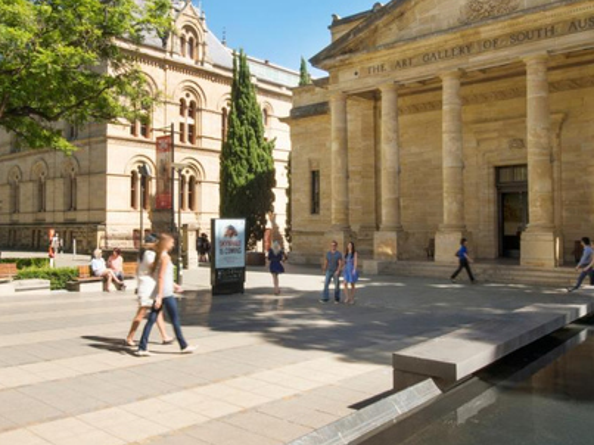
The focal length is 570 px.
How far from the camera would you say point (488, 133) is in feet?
82.4

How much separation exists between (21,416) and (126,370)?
6.46ft

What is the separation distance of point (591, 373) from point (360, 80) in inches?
748

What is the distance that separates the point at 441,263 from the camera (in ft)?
72.6

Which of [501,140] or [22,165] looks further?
[22,165]

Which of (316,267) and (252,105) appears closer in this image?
(316,267)

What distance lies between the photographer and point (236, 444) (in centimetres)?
522

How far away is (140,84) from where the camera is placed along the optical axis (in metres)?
20.7

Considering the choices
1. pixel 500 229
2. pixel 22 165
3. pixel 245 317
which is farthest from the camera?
pixel 22 165

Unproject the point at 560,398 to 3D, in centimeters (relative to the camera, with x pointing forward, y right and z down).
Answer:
(678, 302, 202)

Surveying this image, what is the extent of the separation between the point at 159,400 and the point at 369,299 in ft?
32.1

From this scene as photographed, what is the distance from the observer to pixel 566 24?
19.6 m

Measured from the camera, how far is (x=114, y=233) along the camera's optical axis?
37.1 meters

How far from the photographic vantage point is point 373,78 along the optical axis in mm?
24502

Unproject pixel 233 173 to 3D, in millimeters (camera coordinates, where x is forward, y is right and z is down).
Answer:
(33669, -3833, -2980)

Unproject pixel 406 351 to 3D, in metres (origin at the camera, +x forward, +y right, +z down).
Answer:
(6.82, 1.27, 1.51)

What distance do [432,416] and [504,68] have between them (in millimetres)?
19507

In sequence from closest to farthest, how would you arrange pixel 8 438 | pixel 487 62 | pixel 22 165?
pixel 8 438 → pixel 487 62 → pixel 22 165

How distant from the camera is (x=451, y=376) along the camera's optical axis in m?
6.27

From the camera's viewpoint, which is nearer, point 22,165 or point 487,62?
point 487,62

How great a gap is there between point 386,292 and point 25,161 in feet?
123

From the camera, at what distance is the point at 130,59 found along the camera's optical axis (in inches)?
815

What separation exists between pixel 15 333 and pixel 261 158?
2477 cm
